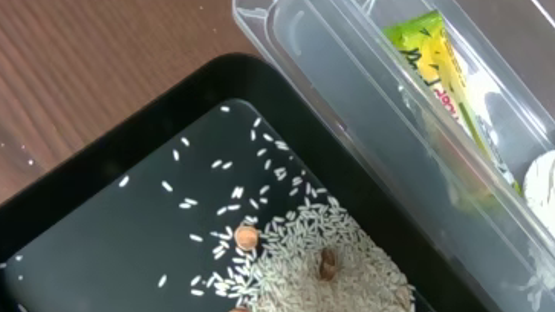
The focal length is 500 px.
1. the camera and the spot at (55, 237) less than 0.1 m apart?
no
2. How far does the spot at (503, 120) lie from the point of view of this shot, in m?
0.349
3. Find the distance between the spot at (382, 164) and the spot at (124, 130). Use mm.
151
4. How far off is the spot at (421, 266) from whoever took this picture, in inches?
11.4
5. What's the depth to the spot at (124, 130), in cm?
27.0
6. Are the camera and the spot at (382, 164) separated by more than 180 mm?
yes
